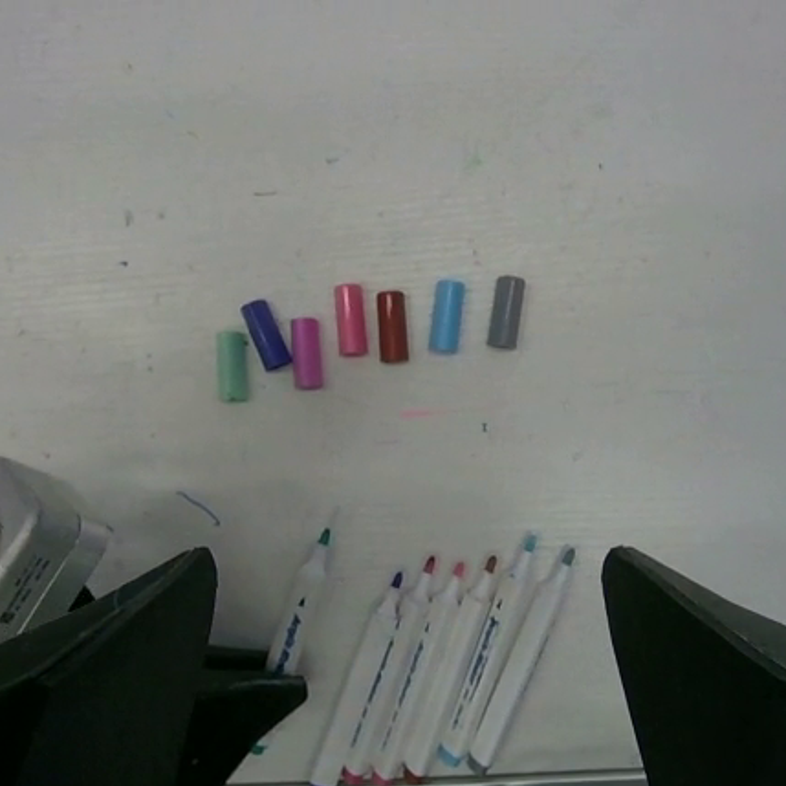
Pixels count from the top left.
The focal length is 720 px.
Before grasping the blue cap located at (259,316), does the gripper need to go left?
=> Yes.
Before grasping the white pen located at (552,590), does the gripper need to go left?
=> No.
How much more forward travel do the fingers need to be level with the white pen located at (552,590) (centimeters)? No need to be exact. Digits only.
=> 7
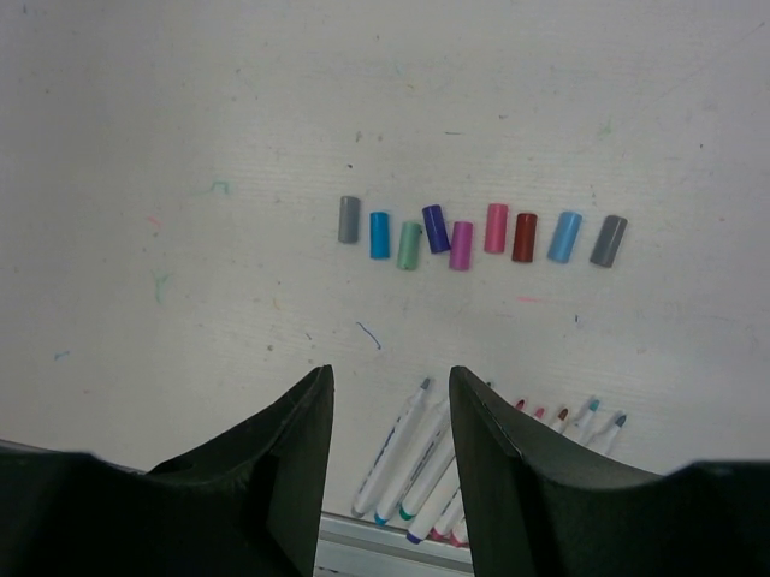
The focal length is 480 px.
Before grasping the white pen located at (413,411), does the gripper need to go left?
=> No.
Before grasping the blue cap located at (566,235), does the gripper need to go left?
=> No.
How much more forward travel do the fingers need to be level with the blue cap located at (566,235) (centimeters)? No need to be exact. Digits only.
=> 13
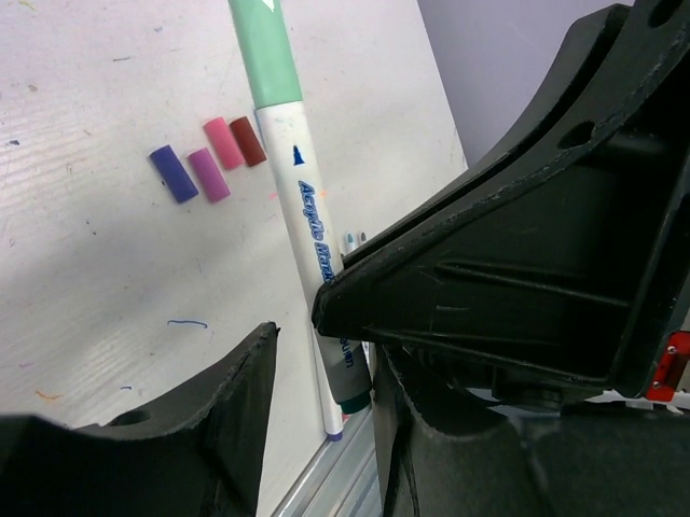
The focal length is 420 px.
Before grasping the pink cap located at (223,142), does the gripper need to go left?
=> Yes.
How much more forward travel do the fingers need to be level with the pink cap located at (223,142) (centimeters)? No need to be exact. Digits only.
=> 14
